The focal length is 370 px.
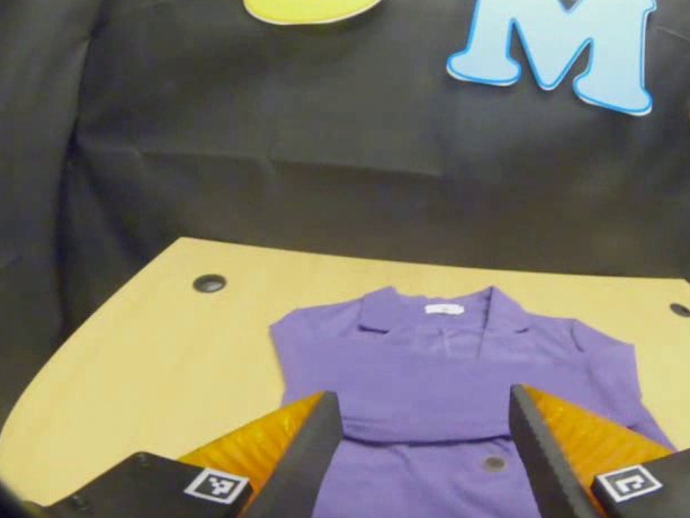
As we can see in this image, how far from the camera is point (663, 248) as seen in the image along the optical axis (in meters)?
0.592

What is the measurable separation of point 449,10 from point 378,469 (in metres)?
0.772

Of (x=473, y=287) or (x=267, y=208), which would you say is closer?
(x=473, y=287)

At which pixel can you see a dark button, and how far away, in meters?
[494,463], 0.276 meters

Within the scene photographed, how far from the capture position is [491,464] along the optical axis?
0.905ft

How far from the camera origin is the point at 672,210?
54.1 centimetres

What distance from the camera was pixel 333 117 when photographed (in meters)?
0.625

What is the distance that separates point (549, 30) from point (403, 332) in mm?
638

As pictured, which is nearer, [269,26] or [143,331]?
[143,331]

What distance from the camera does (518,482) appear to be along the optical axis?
0.250 m

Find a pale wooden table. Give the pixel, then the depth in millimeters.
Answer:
[158, 353], 434 millimeters

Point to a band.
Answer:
(428, 409)

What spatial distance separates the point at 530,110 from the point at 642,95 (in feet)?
0.808

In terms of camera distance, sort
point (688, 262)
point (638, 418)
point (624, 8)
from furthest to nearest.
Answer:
point (688, 262) → point (624, 8) → point (638, 418)

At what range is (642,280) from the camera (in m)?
0.616

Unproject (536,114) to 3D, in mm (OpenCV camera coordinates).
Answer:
(333, -297, 530)

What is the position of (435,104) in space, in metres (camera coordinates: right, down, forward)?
(0.149, -0.313, 0.571)

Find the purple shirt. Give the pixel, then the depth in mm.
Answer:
(450, 454), 293 mm

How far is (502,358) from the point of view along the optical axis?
419 millimetres

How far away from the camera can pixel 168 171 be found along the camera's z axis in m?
0.765

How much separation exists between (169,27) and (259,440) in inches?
36.13
